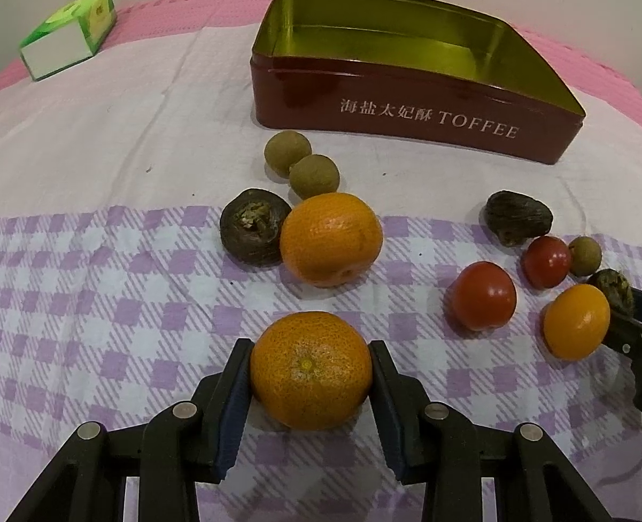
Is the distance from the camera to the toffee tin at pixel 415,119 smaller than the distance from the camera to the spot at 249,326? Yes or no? No.
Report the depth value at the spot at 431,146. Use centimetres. 19.4 cm.
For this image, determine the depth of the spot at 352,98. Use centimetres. It's about 16.6 cm away.
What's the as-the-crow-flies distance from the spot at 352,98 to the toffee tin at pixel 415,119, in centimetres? My estimate is 4.0 cm.
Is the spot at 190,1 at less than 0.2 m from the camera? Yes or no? No.
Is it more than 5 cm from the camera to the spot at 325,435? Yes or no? Yes.
